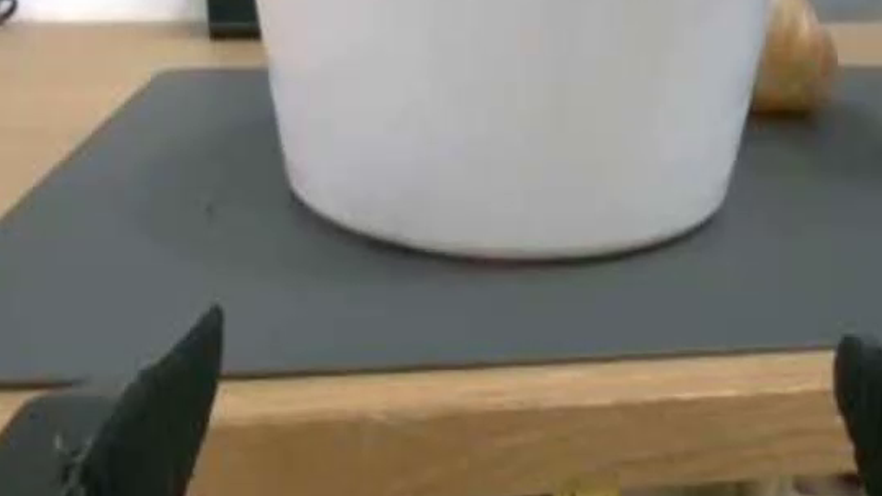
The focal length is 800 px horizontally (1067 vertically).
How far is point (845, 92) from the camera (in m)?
0.56
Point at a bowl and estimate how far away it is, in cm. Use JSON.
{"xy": [516, 64], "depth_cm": 25.3}
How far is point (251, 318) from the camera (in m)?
0.26
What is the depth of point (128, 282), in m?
0.28
